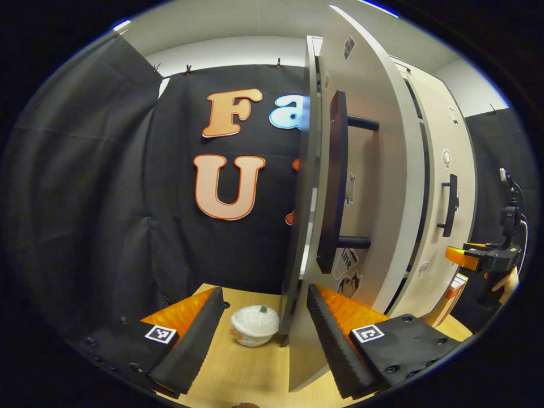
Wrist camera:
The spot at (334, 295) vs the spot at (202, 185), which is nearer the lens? The spot at (334, 295).
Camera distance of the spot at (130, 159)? 62.0 centimeters.
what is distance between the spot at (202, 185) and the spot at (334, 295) 74.3 centimeters.
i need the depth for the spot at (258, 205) 74.8 centimeters.
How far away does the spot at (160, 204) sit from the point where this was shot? 72.9 centimeters.
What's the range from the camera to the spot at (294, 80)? 71.6 centimeters.
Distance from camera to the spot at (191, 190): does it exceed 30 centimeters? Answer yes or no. Yes.
